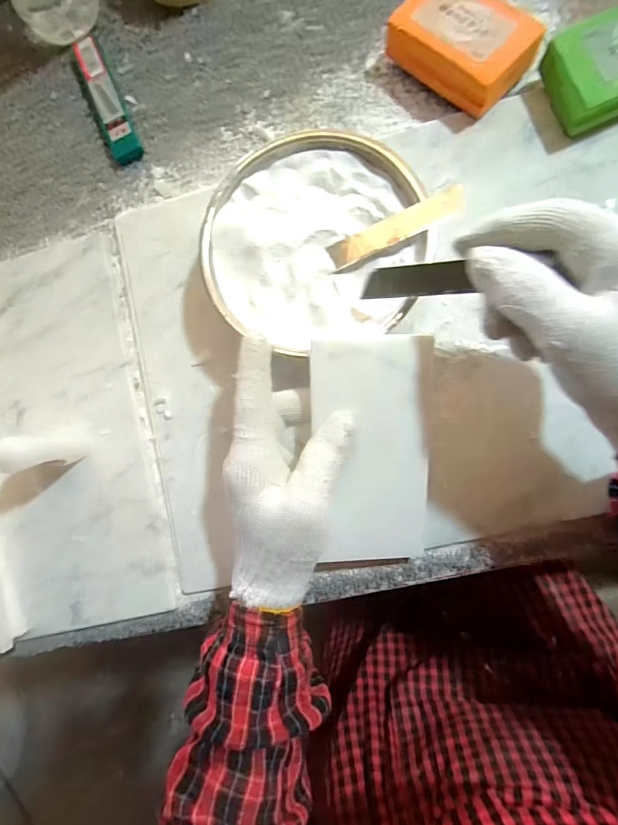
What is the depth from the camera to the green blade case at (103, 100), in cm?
37.1
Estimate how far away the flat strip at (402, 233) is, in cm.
28.6
